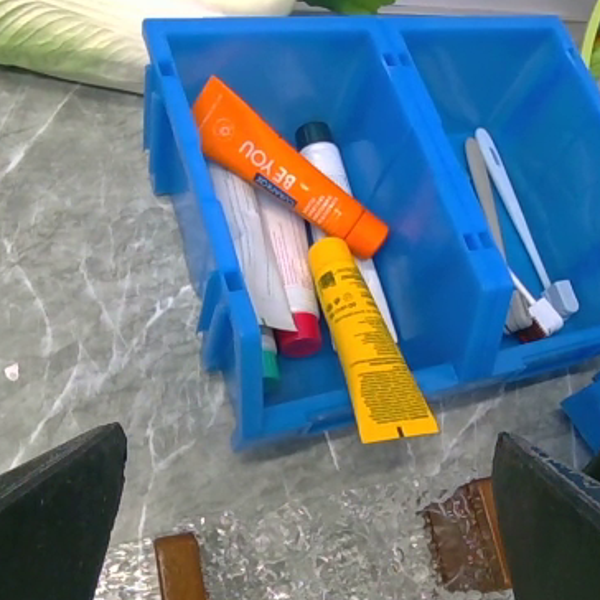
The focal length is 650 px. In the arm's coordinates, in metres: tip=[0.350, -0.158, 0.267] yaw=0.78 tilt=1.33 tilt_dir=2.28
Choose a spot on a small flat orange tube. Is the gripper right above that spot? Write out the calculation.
Small flat orange tube: at (290, 164)
Spot straight below the gripper: (194, 578)
Gap right in the image ≈ 0.028 m
Gap up in the image ≈ 0.249 m
Image right, in the arm's axes = (cos(yaw), sin(yaw)) = (cos(0.78), sin(0.78)) = (0.711, 0.703)
Image up, in the arm's axes = (-sin(yaw), cos(yaw)) = (-0.703, 0.711)
Move = gap right * image right + gap up * image up = 0.028 * (0.711, 0.703) + 0.249 * (-0.703, 0.711) = (-0.155, 0.197) m
New position = tip + move = (0.350, -0.158) + (-0.155, 0.197) = (0.195, 0.039) m
Distance to move = sqrt((-0.155)^2 + 0.197^2) = 0.251 m
Lined up (within 0.02 m)? 0.251 >= 0.02, so no
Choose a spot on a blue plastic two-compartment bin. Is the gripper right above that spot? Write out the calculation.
Blue plastic two-compartment bin: at (285, 416)
Spot straight below the gripper: (194, 578)
Gap right in the image ≈ 0.036 m
Gap up in the image ≈ 0.082 m
Image right, in the arm's axes = (cos(yaw), sin(yaw)) = (cos(0.78), sin(0.78)) = (0.711, 0.703)
Image up, in the arm's axes = (-sin(yaw), cos(yaw)) = (-0.703, 0.711)
Move = gap right * image right + gap up * image up = 0.036 * (0.711, 0.703) + 0.082 * (-0.703, 0.711) = (-0.032, 0.084) m
New position = tip + move = (0.350, -0.158) + (-0.032, 0.084) = (0.318, -0.074) m
Distance to move = sqrt((-0.032)^2 + 0.084^2) = 0.090 m
Lined up (within 0.02 m)? 0.090 >= 0.02, so no
